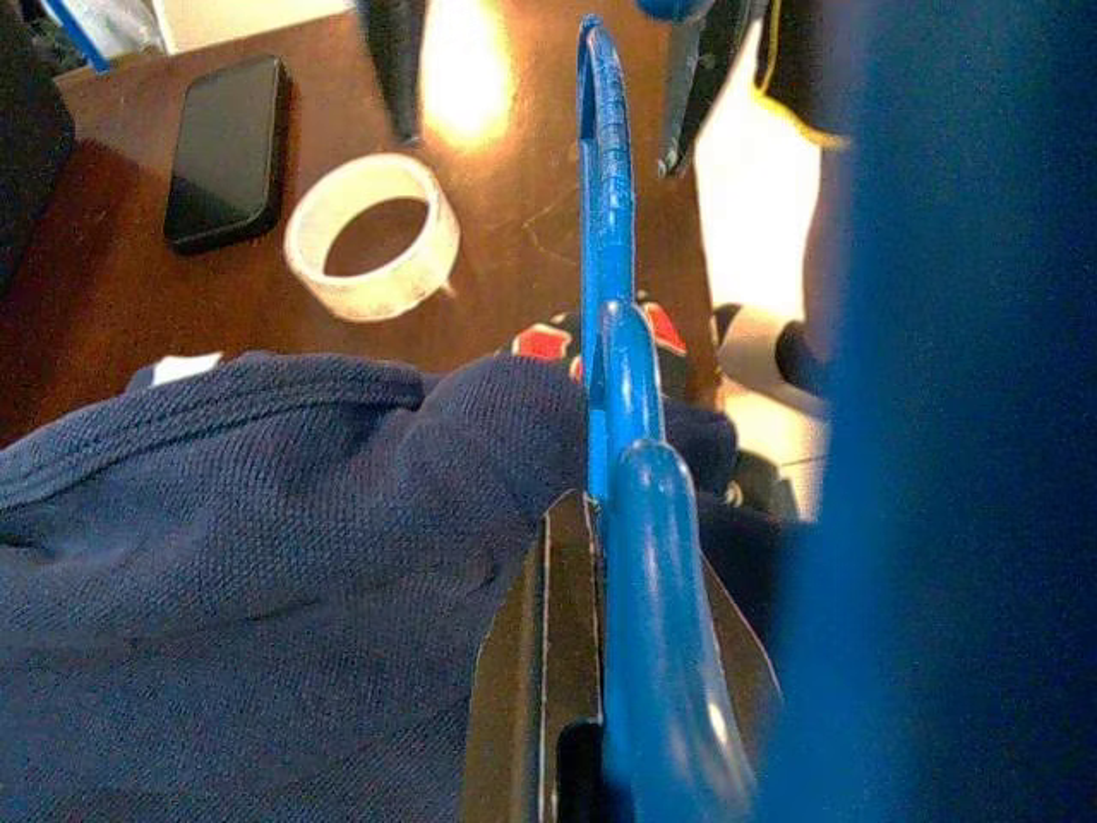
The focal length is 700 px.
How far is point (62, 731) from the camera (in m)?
0.113
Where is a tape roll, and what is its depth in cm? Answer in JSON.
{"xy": [383, 292], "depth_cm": 34.4}
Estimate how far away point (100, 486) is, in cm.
11.2
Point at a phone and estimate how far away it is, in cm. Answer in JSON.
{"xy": [230, 146], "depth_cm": 44.1}
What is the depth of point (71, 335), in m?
0.406
